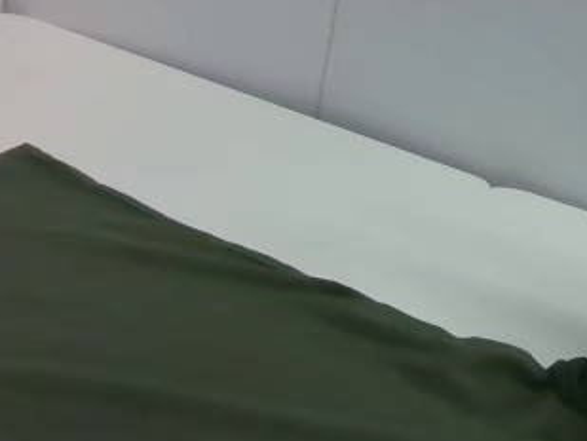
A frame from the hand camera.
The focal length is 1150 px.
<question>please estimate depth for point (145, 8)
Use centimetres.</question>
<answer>112</answer>
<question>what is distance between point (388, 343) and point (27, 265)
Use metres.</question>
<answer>0.19</answer>
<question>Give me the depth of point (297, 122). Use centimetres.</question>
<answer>101</answer>
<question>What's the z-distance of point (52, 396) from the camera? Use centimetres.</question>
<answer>49</answer>
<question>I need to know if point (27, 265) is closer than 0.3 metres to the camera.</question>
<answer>no</answer>
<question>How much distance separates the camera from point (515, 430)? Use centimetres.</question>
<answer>52</answer>
